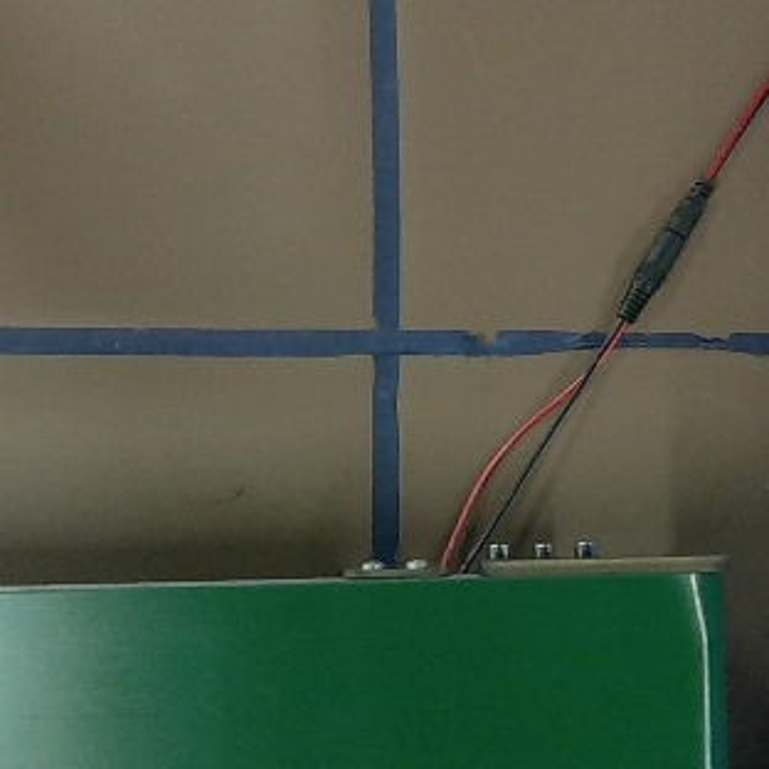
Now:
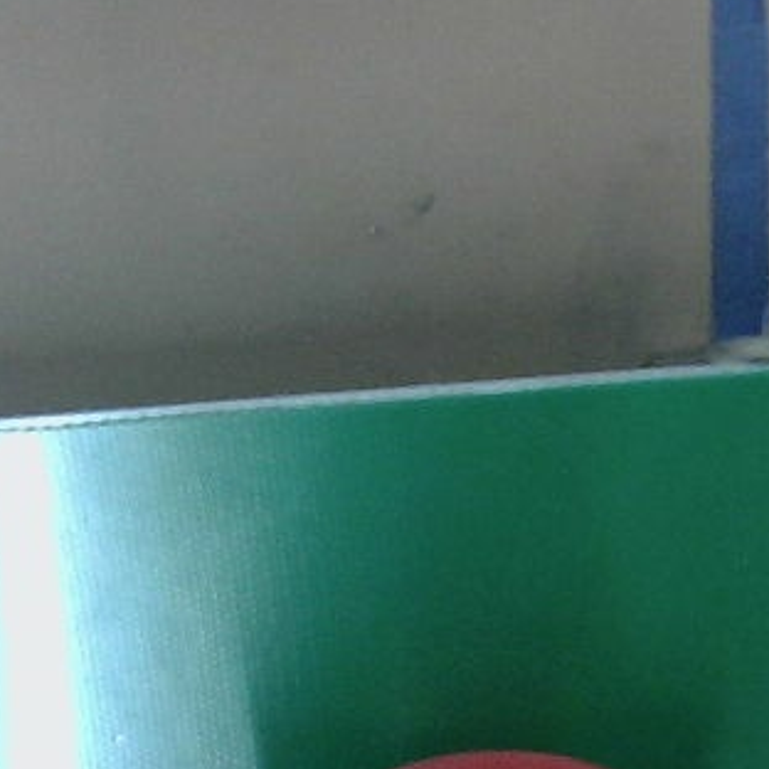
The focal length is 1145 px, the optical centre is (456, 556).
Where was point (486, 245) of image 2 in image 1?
[267, 512]
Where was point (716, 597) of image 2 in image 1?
[329, 668]
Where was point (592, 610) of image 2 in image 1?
[282, 671]
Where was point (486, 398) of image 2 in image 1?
[245, 589]
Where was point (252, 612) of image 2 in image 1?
[149, 668]
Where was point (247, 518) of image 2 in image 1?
[150, 631]
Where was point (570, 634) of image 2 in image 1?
[274, 681]
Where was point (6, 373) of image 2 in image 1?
[26, 559]
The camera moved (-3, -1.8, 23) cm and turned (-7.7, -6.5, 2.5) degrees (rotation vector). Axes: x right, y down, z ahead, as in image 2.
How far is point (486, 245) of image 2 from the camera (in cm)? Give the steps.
In image 1: (267, 512)
Lens distortion: small
With the camera's turn undone = (267, 512) rotated by (7.7, 6.5, -2.5) degrees = (392, 363)
Disparity in y = 363 - 245 = 118 px
Pixels from centre = 363 - 556 = -193 px
Depth = (focal length * move down - pixels from centre * move ahead) / disparity = (1145 * (-1.8) - (-193) * 23) / 118 = (-2061 - (-4439)) / 118 = 2378 / 118 = 20.2 cm
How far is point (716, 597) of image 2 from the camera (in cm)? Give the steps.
In image 1: (329, 668)
Lens distortion: small
With the camera's turn undone = (329, 668) rotated by (7.7, 6.5, -2.5) degrees = (461, 516)
Disparity in x = 461 - 716 = -255 px
Pixels from centre = 461 - 456 = 5 px
Depth = (focal length * move right - pixels from centre * move ahead) / disparity = (1145 * (-3) - 5 * 23) / (-255) = (-3435 - 115) / (-255) = -3550 / (-255) = 13.9 cm
